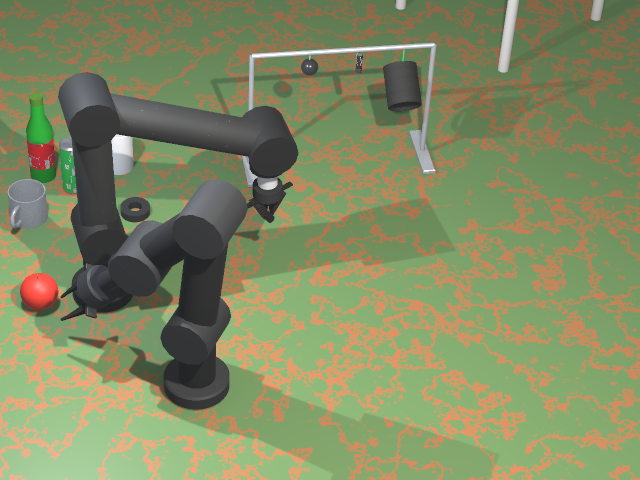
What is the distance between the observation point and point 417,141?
3.85 meters

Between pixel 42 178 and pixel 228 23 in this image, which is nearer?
pixel 42 178

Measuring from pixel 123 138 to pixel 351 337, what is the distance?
0.75 metres

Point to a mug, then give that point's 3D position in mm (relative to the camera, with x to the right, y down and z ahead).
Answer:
(402,86), at (191, -355, 3620)

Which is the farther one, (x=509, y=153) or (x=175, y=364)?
(x=509, y=153)

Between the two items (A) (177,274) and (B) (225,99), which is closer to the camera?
(A) (177,274)

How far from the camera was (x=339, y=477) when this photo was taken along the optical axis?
3.06 meters

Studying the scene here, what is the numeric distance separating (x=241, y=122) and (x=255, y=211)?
464 millimetres

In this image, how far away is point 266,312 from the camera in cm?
339.5

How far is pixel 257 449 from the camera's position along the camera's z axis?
3.11 m

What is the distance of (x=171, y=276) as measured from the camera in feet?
11.37

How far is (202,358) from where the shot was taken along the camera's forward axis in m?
3.08

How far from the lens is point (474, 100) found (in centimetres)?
400.3

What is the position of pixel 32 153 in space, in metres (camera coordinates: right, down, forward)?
(-0.666, -0.200, 3.630)

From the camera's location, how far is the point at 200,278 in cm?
295.9

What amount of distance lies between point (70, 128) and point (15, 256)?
0.56 metres

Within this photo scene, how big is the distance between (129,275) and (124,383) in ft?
1.00

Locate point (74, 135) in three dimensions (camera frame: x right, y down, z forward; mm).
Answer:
(-477, -203, 3046)
